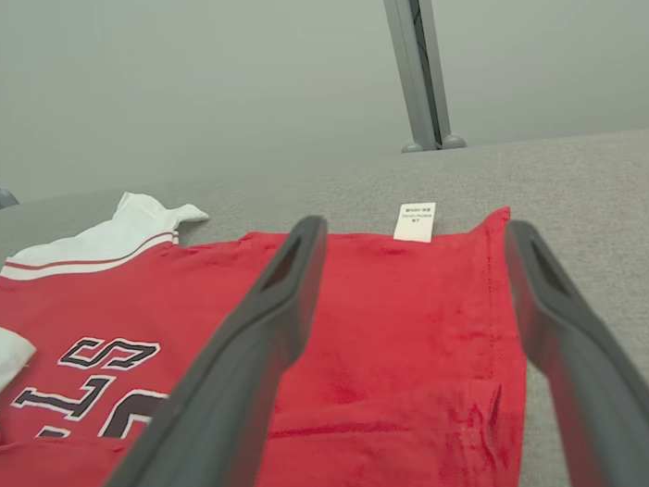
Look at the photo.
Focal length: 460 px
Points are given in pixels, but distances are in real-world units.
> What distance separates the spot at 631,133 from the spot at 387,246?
About 0.268 meters.
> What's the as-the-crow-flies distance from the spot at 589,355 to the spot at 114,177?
About 1.075 meters.
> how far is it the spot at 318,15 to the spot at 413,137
About 0.235 meters.
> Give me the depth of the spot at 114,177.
About 1.022 meters.
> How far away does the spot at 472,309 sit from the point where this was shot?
About 0.234 meters.
